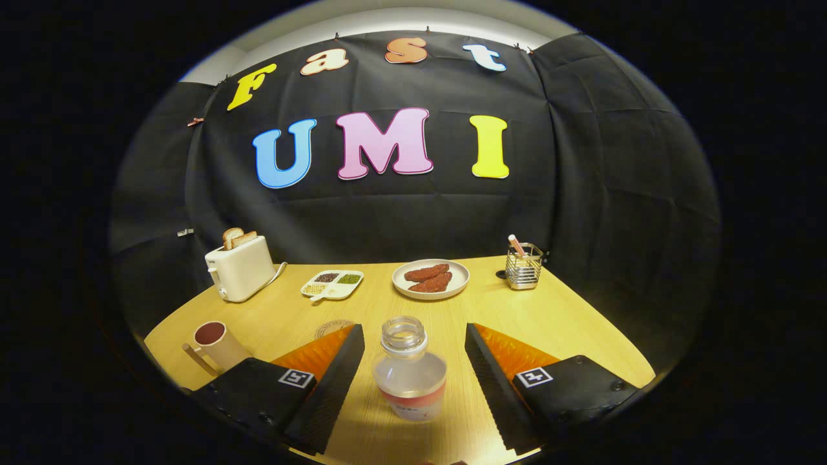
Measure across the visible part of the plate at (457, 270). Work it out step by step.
Real size ≈ 20.0 cm
Opposite edges: (392, 279), (468, 279)
Apparent size = 468 - 392 = 76 px
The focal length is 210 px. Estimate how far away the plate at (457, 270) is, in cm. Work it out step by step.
Depth = focal length × real size / apparent size = 210 × 20.0 / 76 = 55.3 cm
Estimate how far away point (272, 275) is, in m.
0.575
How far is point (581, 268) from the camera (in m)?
0.682
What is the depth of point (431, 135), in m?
0.689
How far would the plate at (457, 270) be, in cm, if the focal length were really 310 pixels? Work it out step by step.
Depth = focal length × real size / apparent size = 310 × 20.0 / 76 = 81.6 cm
